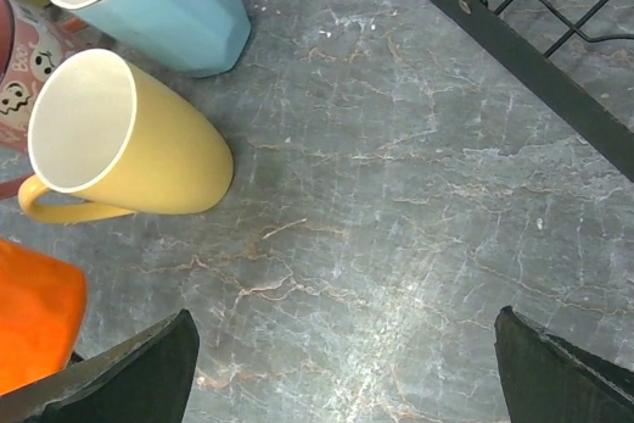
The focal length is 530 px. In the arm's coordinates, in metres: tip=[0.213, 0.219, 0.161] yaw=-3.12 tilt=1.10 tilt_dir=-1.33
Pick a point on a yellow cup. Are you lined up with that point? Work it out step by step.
Yellow cup: pixel (128, 151)
Going straight down, the gripper lands at: (458, 338)
Error right in the image ≈ -0.144 m
Error up in the image ≈ 0.094 m
Image right, in the arm's axes = (cos(yaw), sin(yaw)) = (cos(-3.12), sin(-3.12)) = (-1.000, -0.022)
Image up, in the arm's axes = (-sin(yaw), cos(yaw)) = (0.022, -1.000)
Move = error right × image right + error up × image up = -0.144 × (-1.000, -0.022) + 0.094 × (0.022, -1.000) = (0.146, -0.091) m
Goal = tip + move = (0.213, 0.219) + (0.146, -0.091) = (0.359, 0.128) m
Distance to move = √(0.146² + (-0.091)²) = 0.172 m
Lined up (within 0.02 m)? 0.172 ≥ 0.02, so no
